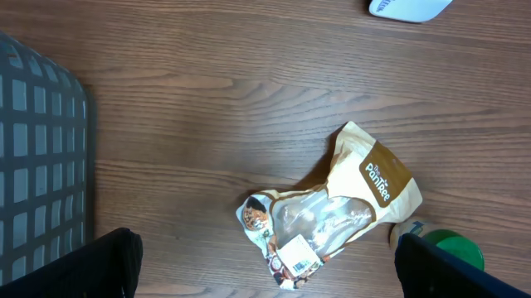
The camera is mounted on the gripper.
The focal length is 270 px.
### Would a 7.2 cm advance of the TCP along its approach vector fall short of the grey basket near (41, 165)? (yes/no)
yes

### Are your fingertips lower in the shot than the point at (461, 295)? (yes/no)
no

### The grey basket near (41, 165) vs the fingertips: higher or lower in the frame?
higher

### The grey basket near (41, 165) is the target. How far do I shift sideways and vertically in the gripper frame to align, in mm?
left 196 and down 43

